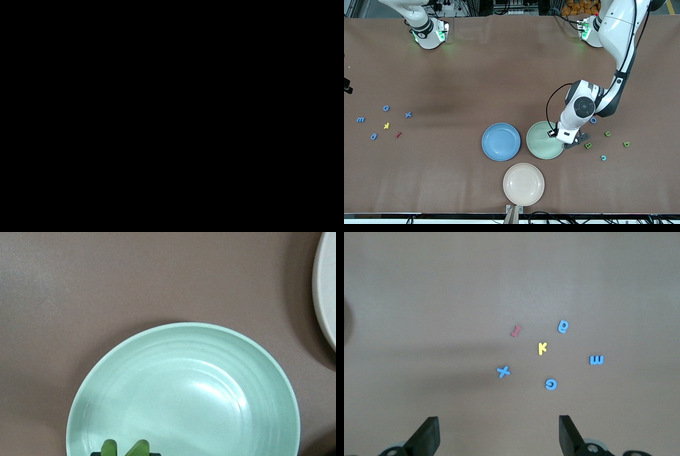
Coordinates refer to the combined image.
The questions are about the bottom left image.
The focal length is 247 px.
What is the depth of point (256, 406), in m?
0.222
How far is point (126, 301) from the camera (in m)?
0.210
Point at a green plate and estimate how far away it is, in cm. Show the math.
Pixel: (209, 391)
Edges: (80, 386), (300, 434)
Size in pixels = sqrt((300 - 80)**2 + (434 - 386)**2) = 225 px
True size ~ 19.1 cm
Distance from the camera = focal length * true size / size in pixels = 247 * 19.1 / 225 = 21.0 cm
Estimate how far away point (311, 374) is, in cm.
23.1
